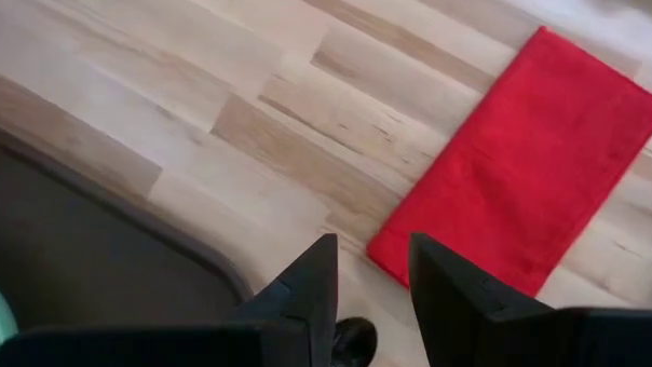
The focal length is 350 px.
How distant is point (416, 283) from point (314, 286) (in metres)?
0.036

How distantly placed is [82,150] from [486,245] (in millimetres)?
339

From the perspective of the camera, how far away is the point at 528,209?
252 mm

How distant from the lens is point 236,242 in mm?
284

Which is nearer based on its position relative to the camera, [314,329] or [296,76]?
[314,329]

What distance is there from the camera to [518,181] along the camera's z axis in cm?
25.4

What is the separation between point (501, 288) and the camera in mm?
65

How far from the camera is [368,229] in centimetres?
27.4

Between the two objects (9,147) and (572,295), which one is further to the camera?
(9,147)

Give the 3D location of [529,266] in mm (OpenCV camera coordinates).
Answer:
(148, 60, 248)

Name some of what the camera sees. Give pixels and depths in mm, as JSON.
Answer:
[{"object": "folded red napkin", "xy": [526, 163], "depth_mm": 255}]

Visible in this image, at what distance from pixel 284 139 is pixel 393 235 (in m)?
0.116

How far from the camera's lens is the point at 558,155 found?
9.93 inches

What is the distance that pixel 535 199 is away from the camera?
0.252 m

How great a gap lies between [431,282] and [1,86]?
1.332 ft

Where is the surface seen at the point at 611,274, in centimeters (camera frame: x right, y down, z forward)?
(21.2, 6.8, 25.0)

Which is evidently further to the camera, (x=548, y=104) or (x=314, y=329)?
(x=548, y=104)

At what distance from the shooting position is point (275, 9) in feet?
0.967
